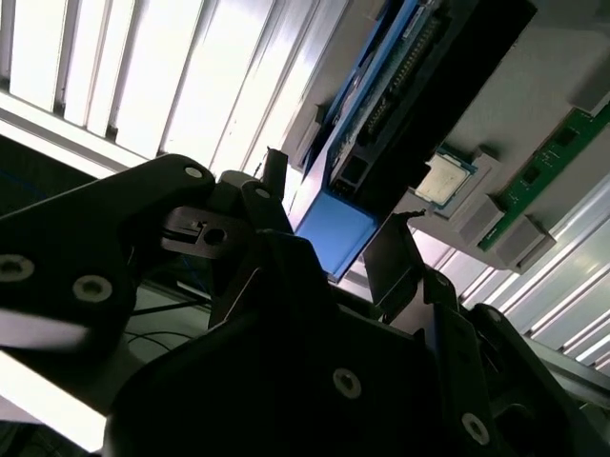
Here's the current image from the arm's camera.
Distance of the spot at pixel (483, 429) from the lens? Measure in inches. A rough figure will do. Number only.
3

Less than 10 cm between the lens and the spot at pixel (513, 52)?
No.

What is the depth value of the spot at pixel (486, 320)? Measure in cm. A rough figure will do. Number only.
11

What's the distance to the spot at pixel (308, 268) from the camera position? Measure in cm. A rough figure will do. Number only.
9

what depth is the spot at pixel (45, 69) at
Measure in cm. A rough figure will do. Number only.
26

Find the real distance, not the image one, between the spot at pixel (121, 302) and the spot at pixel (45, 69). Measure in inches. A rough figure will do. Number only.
11

